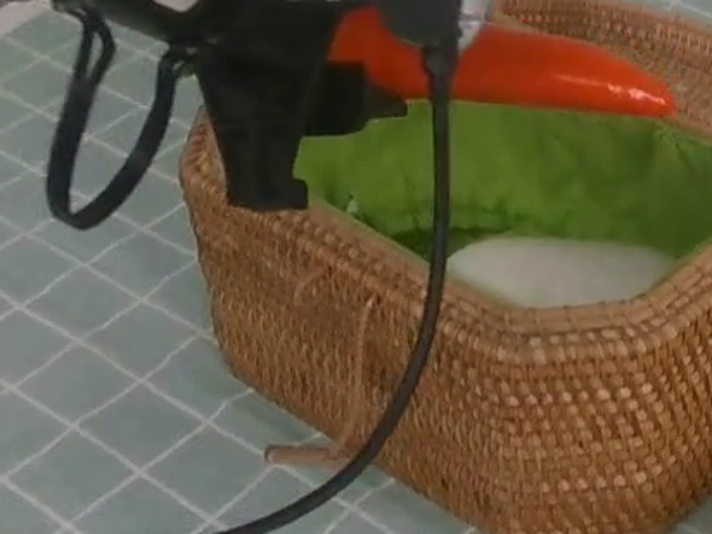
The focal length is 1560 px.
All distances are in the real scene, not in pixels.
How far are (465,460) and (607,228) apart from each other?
151 mm

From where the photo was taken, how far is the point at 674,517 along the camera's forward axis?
25.46 inches

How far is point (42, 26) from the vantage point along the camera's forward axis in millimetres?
1068

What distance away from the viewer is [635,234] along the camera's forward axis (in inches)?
27.95

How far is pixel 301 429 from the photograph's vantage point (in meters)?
0.735

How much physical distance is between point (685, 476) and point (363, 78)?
226 millimetres

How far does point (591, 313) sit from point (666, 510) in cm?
11.8

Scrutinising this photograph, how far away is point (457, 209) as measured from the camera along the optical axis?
0.775m

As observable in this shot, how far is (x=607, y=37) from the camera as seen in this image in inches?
33.42

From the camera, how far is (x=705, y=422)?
24.71 inches

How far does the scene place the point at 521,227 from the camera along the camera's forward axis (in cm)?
76.6

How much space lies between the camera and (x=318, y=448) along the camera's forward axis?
711 mm

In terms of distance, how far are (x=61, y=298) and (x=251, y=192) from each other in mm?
338

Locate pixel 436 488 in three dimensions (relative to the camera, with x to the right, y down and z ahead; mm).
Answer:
(34, 95, 669)

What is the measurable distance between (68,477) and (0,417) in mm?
60

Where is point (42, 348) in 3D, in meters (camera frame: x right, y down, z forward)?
(-0.155, 0.041, 0.810)

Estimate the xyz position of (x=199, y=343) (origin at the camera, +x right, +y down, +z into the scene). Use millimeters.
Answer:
(-77, 38, 794)

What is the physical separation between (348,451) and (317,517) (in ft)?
0.107
